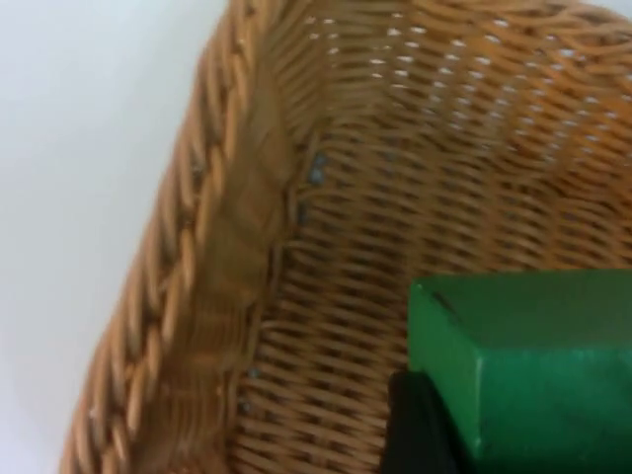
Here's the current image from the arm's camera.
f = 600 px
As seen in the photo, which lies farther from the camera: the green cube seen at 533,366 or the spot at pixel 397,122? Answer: The spot at pixel 397,122.
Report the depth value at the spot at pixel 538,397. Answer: 8.5 cm, roughly.
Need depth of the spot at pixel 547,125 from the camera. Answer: About 20.3 cm.
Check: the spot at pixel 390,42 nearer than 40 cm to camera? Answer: yes
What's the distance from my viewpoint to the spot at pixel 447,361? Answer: It's roughly 10.1 cm from the lens.
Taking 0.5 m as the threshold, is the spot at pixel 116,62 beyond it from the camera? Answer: no
